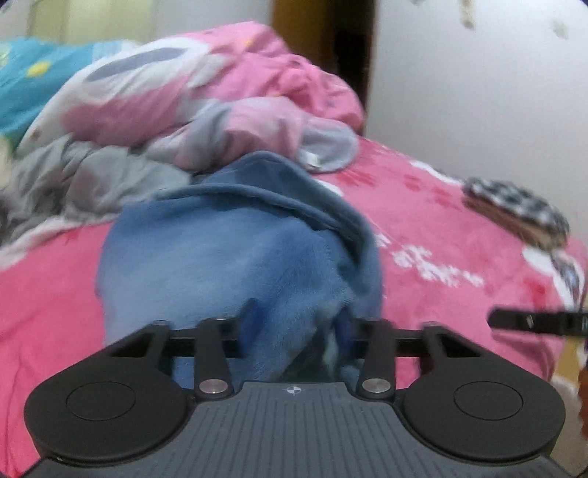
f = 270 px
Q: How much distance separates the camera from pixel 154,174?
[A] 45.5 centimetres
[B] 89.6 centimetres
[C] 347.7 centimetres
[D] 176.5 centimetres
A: [A]
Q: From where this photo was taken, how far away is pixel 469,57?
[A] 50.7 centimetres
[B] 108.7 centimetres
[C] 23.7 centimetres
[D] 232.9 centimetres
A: [B]
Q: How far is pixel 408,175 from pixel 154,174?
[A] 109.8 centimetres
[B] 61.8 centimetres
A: [B]
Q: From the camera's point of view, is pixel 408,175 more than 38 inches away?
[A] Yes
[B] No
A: [B]
